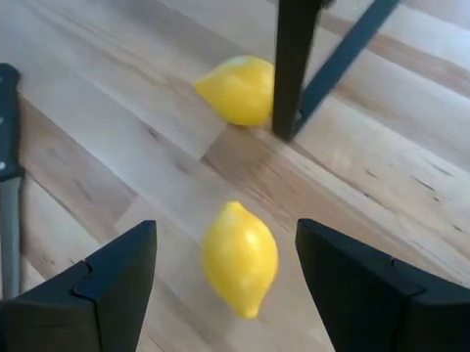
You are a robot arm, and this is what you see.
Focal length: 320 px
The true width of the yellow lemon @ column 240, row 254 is 4.5cm.
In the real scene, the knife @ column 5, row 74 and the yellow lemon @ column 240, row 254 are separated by 24.6cm, point to point.
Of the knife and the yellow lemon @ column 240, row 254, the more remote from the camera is the knife.
